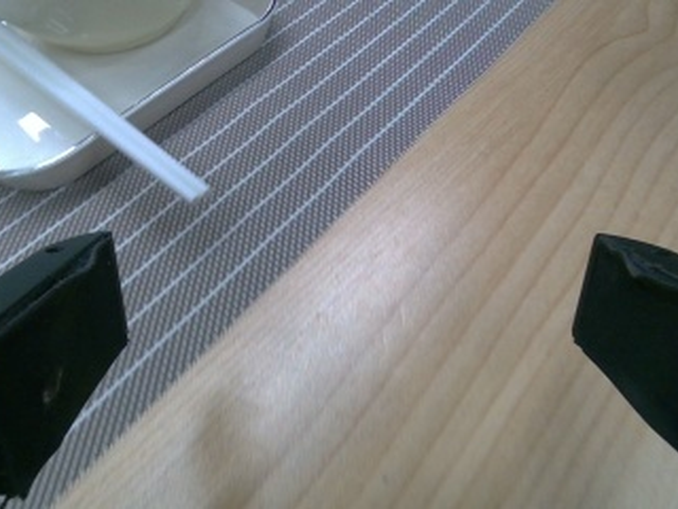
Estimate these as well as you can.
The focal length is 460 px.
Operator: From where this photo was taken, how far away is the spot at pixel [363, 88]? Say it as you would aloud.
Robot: Twenty centimetres.
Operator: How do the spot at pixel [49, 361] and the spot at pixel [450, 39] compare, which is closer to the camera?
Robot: The spot at pixel [49, 361].
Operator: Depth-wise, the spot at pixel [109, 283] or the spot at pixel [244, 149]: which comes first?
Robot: The spot at pixel [109, 283].
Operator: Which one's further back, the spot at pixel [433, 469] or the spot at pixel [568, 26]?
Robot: The spot at pixel [568, 26].
